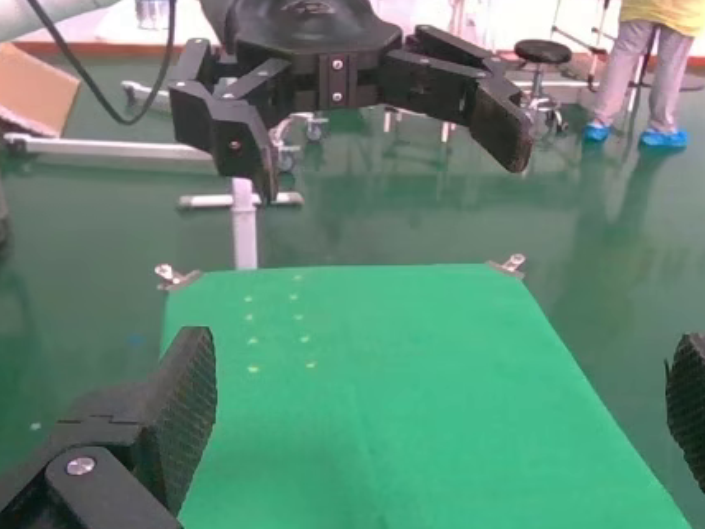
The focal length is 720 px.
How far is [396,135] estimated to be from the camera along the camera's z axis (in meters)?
3.88

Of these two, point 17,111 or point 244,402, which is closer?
point 244,402

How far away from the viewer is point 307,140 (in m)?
3.73

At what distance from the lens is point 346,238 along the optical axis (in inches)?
112.83

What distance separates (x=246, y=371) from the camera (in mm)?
984

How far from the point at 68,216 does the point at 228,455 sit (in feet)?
6.75

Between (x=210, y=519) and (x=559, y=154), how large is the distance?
3.23 m

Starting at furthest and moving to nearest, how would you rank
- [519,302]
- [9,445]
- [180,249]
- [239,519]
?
[180,249] > [9,445] > [519,302] > [239,519]

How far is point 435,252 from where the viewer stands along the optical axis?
108.19 inches

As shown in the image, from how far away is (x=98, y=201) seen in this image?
2.78m

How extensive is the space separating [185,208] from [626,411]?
5.614ft

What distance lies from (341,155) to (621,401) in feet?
6.76

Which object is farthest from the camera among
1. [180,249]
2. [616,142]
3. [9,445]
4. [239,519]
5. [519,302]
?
[616,142]

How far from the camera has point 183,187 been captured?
9.584ft

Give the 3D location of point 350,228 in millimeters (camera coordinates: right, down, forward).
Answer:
(-4, -143, 2942)

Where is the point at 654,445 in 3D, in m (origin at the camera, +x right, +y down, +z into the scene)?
(0.803, 0.481, 1.827)

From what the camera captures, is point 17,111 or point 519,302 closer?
point 519,302

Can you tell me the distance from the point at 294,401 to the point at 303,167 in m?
2.65

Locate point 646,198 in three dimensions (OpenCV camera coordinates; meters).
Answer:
(1.321, -0.295, 3.161)

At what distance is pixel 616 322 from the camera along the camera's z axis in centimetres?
232.9

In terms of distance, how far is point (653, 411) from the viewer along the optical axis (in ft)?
6.39

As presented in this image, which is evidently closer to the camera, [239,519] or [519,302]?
[239,519]

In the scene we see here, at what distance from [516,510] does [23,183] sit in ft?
8.74
